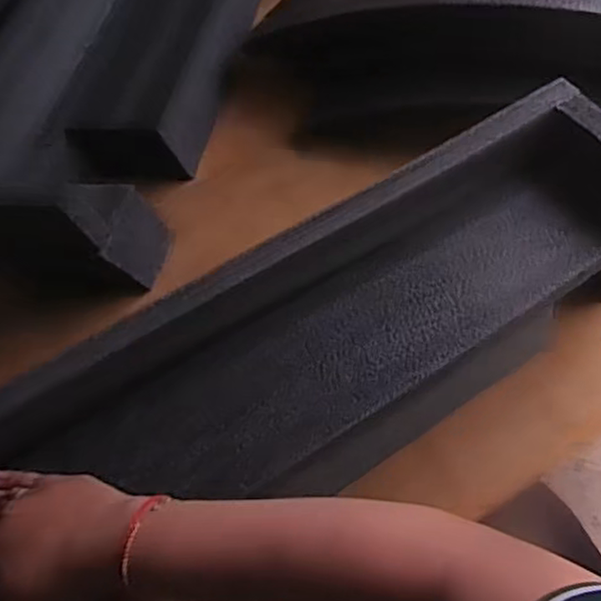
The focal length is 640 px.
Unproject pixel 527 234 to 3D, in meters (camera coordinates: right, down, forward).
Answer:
(0.196, -0.057, 0.517)

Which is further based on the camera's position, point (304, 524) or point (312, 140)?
point (312, 140)

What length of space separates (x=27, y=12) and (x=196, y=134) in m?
0.216

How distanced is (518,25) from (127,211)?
469mm

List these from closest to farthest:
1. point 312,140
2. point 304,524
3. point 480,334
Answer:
1. point 304,524
2. point 480,334
3. point 312,140

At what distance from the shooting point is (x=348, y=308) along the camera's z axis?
0.530 m

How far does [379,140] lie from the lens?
0.785m

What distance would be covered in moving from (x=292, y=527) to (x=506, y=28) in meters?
0.597

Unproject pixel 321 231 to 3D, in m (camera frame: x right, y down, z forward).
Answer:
(0.022, -0.054, 0.513)

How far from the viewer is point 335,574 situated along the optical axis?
34.7 cm

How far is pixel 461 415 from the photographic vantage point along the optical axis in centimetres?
54.7

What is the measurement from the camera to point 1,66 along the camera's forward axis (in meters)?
0.750

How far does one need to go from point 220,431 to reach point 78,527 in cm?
10.8

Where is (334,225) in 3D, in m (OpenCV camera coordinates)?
(0.032, -0.060, 0.514)

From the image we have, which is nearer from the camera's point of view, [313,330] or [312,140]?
[313,330]

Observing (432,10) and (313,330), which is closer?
(313,330)

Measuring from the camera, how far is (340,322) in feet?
1.723

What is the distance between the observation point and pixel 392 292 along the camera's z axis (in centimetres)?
52.5

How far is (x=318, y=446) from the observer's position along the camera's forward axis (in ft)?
1.565

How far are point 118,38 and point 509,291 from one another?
0.584m

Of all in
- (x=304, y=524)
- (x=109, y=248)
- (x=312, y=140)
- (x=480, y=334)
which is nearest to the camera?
(x=304, y=524)

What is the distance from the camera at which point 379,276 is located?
540mm

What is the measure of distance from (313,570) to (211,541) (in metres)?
0.066
